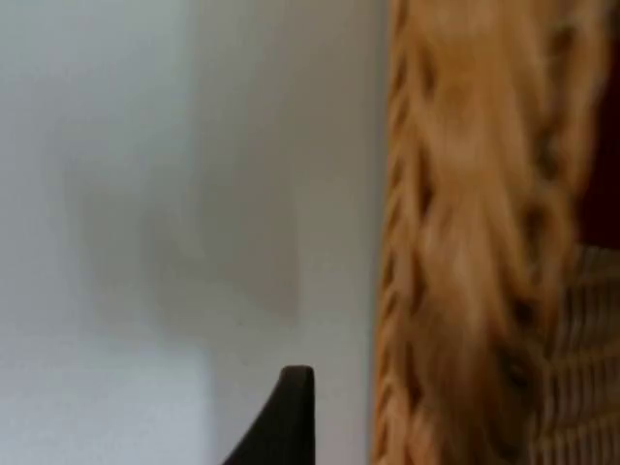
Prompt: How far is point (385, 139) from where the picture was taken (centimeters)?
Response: 15

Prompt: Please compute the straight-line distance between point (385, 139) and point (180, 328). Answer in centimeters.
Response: 7

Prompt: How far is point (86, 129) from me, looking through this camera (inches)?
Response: 5

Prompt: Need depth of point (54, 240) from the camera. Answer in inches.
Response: 5

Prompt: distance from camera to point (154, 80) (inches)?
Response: 5

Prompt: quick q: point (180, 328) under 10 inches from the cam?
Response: yes

